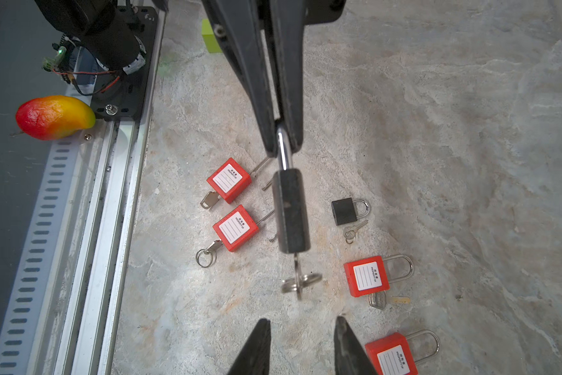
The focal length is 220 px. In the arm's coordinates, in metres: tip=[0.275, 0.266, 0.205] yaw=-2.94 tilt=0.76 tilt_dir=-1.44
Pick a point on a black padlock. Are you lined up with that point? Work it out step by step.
Black padlock: pixel (291, 210)
Spot straight below the gripper: (285, 294)
Error right in the picture ~ -0.003 m
Error up in the picture ~ 0.041 m
Picture right, in the arm's axes = (cos(yaw), sin(yaw)) = (cos(-2.94), sin(-2.94)) = (-0.980, -0.200)
Picture up, in the arm's axes = (-sin(yaw), cos(yaw)) = (0.200, -0.980)
Move = error right * picture right + error up * picture up = -0.003 * (-0.980, -0.200) + 0.041 * (0.200, -0.980) = (0.011, -0.040) m
Target = tip + move = (0.275, 0.266) + (0.011, -0.040) = (0.286, 0.226) m
Distance to move = sqrt(0.011**2 + (-0.040)**2) = 0.041 m
Lined up (within 0.02 m)? 0.041 >= 0.02, so no
